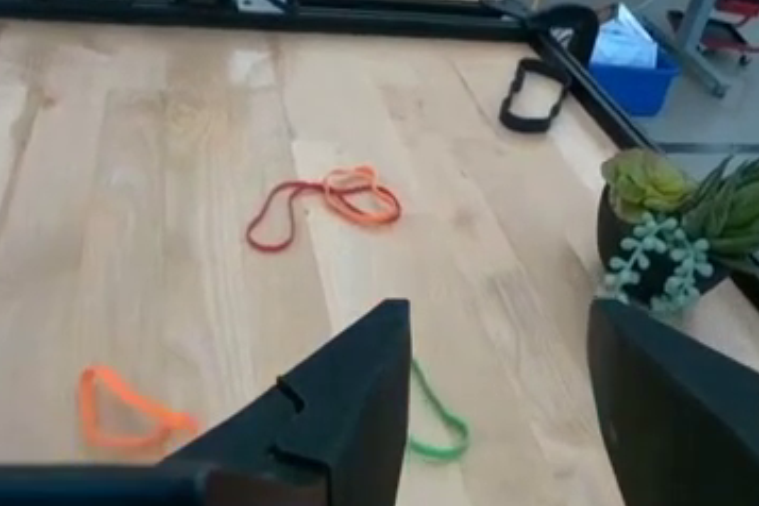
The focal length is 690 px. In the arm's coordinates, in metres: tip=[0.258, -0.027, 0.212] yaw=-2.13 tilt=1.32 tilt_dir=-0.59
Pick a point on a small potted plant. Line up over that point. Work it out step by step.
Small potted plant: pixel (685, 228)
Where the gripper would land: below the image
Offset right in the image ≈ 0.168 m
Offset up in the image ≈ 0.258 m
Image right, in the arm's axes = (cos(yaw), sin(yaw)) = (cos(-2.13), sin(-2.13)) = (-0.531, -0.848)
Image up, in the arm's axes = (-sin(yaw), cos(yaw)) = (0.848, -0.531)
Move = offset right × image right + offset up × image up = 0.168 × (-0.531, -0.848) + 0.258 × (0.848, -0.531) = (0.130, -0.279) m
Goal = tip + move = (0.258, -0.027) + (0.130, -0.279) = (0.388, -0.306) m
Distance to move = √(0.130² + (-0.279)²) = 0.308 m
Lined up before the move (within 0.02 m)? 0.308 ≥ 0.02, so no
